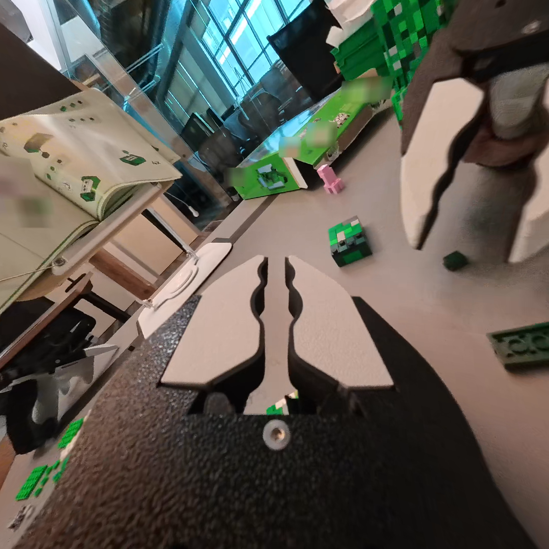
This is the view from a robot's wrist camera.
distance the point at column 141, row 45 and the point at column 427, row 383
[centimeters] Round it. approx 623cm
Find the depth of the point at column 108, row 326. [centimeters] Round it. 330cm.
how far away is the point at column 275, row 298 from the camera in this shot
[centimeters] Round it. 25cm or so.
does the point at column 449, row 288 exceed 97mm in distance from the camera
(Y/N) Y.
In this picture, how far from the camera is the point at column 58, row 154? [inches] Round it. About 13in from the camera.
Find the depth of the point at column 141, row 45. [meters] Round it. 4.09m.
